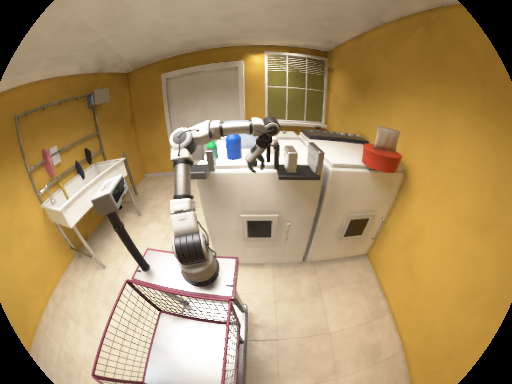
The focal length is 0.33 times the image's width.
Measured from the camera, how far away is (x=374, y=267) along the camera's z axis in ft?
4.646

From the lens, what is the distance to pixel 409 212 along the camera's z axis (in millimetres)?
1004

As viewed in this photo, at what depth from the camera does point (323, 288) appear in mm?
1350

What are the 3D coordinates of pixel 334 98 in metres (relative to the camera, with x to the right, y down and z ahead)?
(1.325, -1.578, 2.319)

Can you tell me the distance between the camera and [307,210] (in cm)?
126.6

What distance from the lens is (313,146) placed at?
0.965 meters

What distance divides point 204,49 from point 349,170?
3108 mm

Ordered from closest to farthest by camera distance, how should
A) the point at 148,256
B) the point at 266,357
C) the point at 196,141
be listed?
1. the point at 196,141
2. the point at 148,256
3. the point at 266,357

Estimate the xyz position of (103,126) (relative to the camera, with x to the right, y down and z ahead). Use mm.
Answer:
(-2779, -1194, 1996)

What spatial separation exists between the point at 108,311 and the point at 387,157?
2836mm

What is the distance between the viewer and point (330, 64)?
7.109ft

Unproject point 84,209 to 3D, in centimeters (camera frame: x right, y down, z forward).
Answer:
(-188.6, 19.2, 115.0)

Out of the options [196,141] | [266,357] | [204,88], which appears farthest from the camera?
[204,88]

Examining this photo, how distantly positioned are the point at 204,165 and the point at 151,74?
3.096m

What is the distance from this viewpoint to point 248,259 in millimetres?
1605

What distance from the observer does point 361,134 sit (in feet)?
5.678

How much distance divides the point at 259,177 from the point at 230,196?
0.258 metres

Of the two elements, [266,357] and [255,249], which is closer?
[266,357]

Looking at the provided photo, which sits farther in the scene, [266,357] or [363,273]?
[363,273]

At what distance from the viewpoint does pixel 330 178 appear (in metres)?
1.117

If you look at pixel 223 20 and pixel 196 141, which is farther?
pixel 223 20

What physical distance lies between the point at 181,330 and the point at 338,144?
6.468 feet

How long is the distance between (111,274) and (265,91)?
11.581ft
